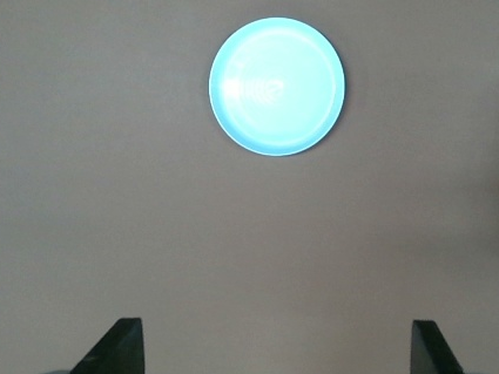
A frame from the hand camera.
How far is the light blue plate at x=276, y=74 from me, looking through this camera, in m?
It's about 0.625 m away.

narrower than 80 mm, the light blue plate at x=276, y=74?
no

